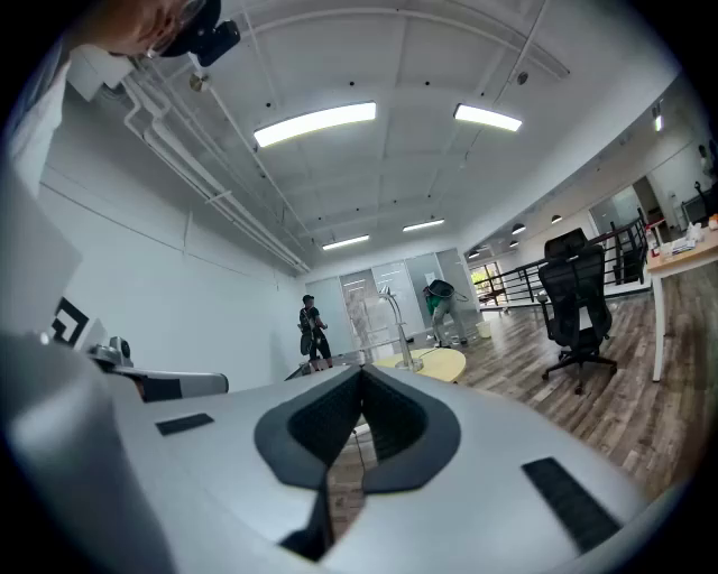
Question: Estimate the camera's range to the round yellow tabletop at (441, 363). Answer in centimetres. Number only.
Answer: 78.3

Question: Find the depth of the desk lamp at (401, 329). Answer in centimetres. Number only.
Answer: 88.5

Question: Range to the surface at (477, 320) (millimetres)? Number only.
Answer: 4094

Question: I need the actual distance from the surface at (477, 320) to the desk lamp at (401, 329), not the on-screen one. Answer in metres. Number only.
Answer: 4.481

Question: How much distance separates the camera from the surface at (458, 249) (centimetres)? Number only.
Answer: 548.7

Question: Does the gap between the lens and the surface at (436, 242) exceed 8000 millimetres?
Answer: no

